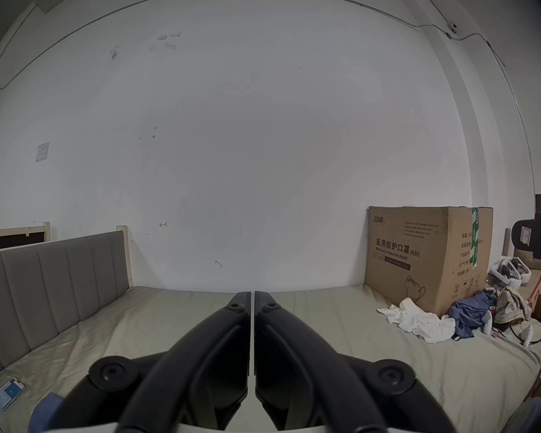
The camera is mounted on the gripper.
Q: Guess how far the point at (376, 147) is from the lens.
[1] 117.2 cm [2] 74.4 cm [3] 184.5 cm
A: [1]
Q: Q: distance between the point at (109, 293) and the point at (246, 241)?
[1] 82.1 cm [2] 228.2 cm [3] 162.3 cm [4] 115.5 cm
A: [1]
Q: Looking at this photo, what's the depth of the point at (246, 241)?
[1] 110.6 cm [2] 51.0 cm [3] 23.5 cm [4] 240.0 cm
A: [1]
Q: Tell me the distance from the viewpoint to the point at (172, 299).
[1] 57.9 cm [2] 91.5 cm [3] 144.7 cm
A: [2]
